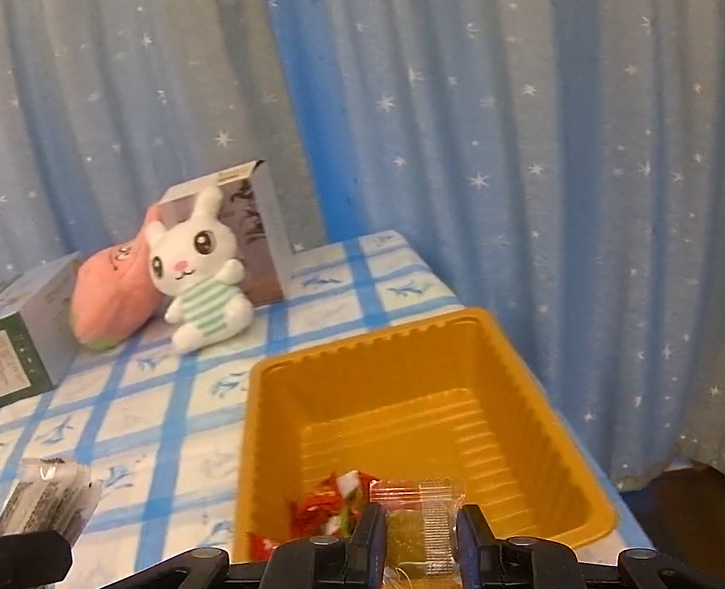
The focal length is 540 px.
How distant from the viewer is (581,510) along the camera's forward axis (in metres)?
0.264

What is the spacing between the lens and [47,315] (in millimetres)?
720

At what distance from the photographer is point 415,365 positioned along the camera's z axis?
47.9 cm

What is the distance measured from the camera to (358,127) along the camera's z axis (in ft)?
2.908

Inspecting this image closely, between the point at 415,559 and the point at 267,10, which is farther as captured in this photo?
the point at 267,10

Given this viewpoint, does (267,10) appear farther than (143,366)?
Yes

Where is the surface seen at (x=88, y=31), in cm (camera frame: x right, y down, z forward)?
(-51.1, -50.6, 82.3)

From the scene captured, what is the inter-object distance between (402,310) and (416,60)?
1.334 ft

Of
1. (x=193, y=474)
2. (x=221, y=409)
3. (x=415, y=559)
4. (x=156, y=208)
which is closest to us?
(x=415, y=559)

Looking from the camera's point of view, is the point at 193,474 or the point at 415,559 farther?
the point at 193,474

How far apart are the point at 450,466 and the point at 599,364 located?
73.5 cm

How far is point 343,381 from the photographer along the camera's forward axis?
479 millimetres

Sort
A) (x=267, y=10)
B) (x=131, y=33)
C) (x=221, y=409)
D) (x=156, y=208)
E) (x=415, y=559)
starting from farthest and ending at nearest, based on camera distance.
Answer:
(x=131, y=33), (x=267, y=10), (x=156, y=208), (x=221, y=409), (x=415, y=559)

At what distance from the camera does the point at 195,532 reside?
0.394 m

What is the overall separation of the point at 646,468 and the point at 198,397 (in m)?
1.076

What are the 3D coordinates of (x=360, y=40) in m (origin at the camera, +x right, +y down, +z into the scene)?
(-0.013, -0.418, 0.816)

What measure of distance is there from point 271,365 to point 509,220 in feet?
1.836

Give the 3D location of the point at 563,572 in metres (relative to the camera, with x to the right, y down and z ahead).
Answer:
(0.032, 0.044, 0.074)

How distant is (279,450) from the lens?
0.413 metres

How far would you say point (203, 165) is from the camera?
86.9cm

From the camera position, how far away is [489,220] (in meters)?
0.896

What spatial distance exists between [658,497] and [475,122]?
3.287 feet

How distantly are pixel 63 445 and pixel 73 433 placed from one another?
0.020 metres
